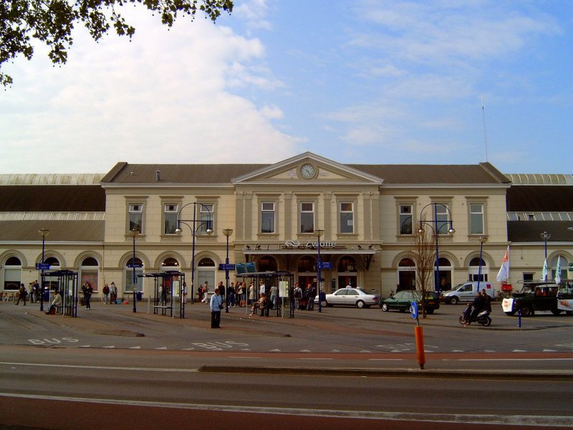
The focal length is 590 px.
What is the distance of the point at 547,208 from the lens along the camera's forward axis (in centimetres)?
5894

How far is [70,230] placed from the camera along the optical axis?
53.6 metres

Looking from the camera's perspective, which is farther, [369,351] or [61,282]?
[61,282]

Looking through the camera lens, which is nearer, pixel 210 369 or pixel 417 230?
pixel 210 369

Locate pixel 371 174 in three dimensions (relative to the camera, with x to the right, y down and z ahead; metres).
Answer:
(7.51, -3.58, 52.25)

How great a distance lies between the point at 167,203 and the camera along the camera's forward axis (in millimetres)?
51469

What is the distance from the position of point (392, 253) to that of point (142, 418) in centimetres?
4361

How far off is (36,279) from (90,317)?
72.3ft

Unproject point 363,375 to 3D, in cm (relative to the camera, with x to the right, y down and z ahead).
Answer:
(172, 359, 1319)

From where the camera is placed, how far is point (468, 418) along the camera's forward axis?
8836 mm

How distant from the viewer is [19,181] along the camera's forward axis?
207ft

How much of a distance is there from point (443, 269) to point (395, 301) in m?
16.0

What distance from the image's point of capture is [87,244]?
166ft

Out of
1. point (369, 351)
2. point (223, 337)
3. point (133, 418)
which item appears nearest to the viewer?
point (133, 418)

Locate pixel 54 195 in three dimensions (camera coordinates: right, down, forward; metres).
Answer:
(-23.85, -2.03, 60.81)

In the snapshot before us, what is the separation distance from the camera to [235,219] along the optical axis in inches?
1993

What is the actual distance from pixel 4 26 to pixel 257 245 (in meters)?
39.2

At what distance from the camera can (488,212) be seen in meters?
51.8

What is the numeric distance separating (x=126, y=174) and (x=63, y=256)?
901cm

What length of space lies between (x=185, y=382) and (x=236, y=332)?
12102 mm

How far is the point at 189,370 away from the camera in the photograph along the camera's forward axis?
13984mm

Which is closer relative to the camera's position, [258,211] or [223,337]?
[223,337]

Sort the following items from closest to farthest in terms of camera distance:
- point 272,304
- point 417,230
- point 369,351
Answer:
point 369,351 → point 272,304 → point 417,230
